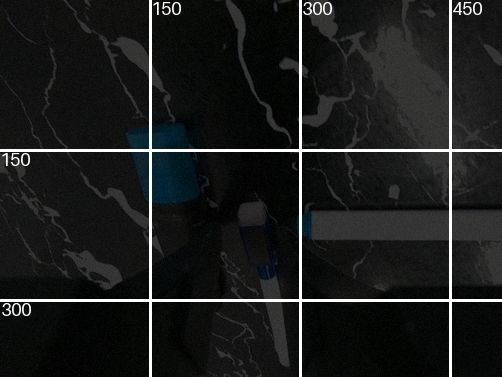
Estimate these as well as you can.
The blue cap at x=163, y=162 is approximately 26 millimetres in width.
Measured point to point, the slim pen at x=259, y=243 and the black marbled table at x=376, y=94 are 81 millimetres apart.
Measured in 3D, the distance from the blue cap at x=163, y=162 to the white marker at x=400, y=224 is 107 millimetres.
